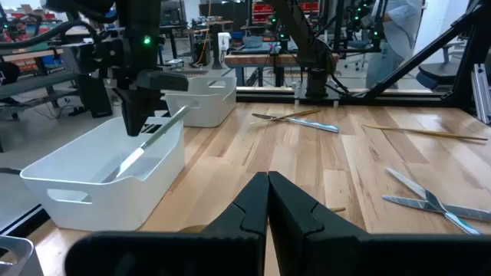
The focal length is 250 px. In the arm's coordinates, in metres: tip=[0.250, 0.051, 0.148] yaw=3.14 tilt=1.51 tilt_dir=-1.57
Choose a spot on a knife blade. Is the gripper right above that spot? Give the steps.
Knife blade: at (471, 213)
Where the gripper would land: below the picture
Error right in the picture: about 0.262 m
Error up in the picture: about 0.152 m
Picture right, in the arm's axes = (cos(yaw), sin(yaw)) = (cos(3.14), sin(3.14)) = (-1.000, 0.002)
Picture up, in the arm's axes = (-sin(yaw), cos(yaw)) = (-0.002, -1.000)
Move = error right * picture right + error up * picture up = 0.262 * (-1.000, 0.002) + 0.152 * (-0.002, -1.000) = (-0.262, -0.151) m
New position = tip + move = (0.250, 0.051) + (-0.262, -0.151) = (-0.012, -0.100) m
Length of the move = sqrt((-0.262)^2 + (-0.151)^2) = 0.302 m
Lined up (within 0.02 m)? 0.302 >= 0.02, so no
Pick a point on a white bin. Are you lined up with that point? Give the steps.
White bin: at (90, 205)
Where the gripper would land: below the picture
Error right in the picture: about -0.189 m
Error up in the picture: about 0.128 m
Picture right, in the arm's axes = (cos(yaw), sin(yaw)) = (cos(3.14), sin(3.14)) = (-1.000, 0.002)
Picture up, in the arm's axes = (-sin(yaw), cos(yaw)) = (-0.002, -1.000)
Move = error right * picture right + error up * picture up = -0.189 * (-1.000, 0.002) + 0.128 * (-0.002, -1.000) = (0.189, -0.128) m
New position = tip + move = (0.250, 0.051) + (0.189, -0.128) = (0.439, -0.077) m
Length of the move = sqrt(0.189^2 + (-0.128)^2) = 0.228 m
Lined up (within 0.02 m)? 0.228 >= 0.02, so no
